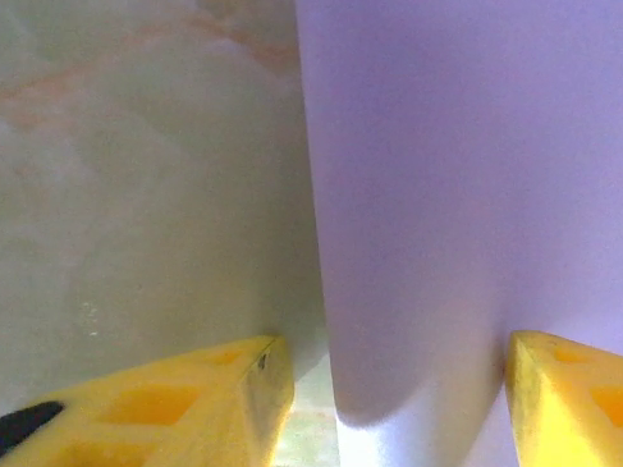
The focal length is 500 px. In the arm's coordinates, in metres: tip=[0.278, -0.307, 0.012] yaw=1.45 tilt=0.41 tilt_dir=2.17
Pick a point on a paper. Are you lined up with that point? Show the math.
Paper: pixel (517, 117)
Spot straight below the gripper: (393, 323)
Error right in the picture ≈ 0.021 m
Error up in the picture ≈ 0.039 m
Picture right, in the arm's axes = (cos(yaw), sin(yaw)) = (cos(1.45), sin(1.45)) = (0.121, 0.993)
Picture up, in the arm's axes = (-sin(yaw), cos(yaw)) = (-0.993, 0.121)
Move = error right × picture right + error up × picture up = 0.021 × (0.121, 0.993) + 0.039 × (-0.993, 0.121) = (-0.036, 0.026) m
New position = tip + move = (0.278, -0.307) + (-0.036, 0.026) = (0.242, -0.281) m
Length of the move = √((-0.036)² + 0.026²) = 0.044 m
Lined up (within 0.02 m)? 0.044 ≥ 0.02, so no
